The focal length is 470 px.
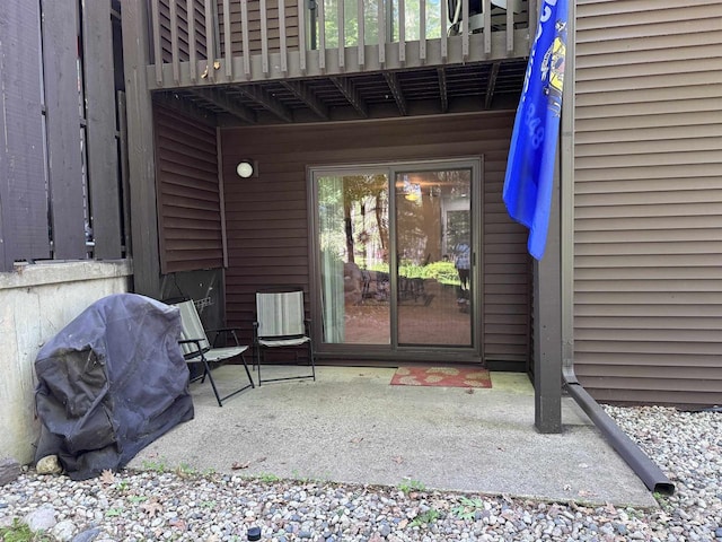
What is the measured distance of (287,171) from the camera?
15.0 ft

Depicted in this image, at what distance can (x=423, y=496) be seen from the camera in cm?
219

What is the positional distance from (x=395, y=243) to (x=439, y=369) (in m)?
1.23

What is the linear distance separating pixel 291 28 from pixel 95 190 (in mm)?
2382

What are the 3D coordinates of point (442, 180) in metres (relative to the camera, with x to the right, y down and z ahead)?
(0.75, -0.83, 4.36)

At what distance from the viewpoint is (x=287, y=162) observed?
4.58 meters

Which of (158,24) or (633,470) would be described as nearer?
(633,470)

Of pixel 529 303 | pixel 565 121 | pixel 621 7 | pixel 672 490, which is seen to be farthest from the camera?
pixel 529 303

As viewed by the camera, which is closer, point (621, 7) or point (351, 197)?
point (621, 7)

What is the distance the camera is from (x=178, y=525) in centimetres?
206

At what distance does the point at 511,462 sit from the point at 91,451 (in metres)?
2.19

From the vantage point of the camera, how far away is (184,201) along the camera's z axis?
3969mm

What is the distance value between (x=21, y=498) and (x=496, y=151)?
13.2 ft

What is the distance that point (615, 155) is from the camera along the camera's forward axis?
3455mm

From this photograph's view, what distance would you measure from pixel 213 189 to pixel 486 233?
2.59 m

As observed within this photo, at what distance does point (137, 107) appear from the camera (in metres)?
3.36

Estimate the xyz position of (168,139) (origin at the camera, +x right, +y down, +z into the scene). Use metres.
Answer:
(-1.53, -1.05, 3.78)

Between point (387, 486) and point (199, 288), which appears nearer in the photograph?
point (387, 486)

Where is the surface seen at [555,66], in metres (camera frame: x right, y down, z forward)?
(1.01, -1.07, 2.47)

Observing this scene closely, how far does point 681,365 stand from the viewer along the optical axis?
3484 mm

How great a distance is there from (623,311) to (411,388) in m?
1.69

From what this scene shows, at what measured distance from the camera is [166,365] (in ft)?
9.69

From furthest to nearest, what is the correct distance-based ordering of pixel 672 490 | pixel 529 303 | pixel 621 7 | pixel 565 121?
pixel 529 303 → pixel 621 7 → pixel 565 121 → pixel 672 490
